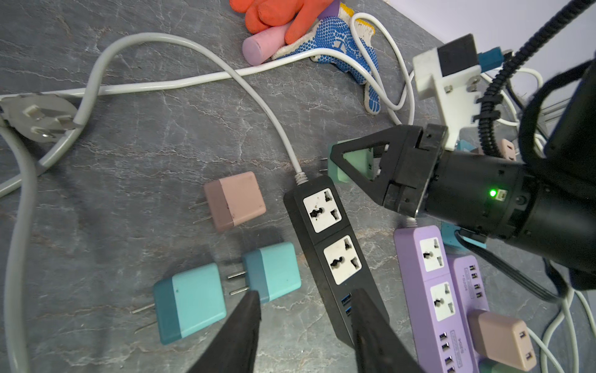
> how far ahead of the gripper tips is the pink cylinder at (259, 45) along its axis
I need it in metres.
About 0.197 metres
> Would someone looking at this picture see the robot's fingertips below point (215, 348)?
No
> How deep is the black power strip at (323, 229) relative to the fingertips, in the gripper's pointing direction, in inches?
About 4.1 inches
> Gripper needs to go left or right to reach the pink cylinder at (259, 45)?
Left
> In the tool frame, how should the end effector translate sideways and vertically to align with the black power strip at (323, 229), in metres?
0.024 metres to the right, 0.044 metres down
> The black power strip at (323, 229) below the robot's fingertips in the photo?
No
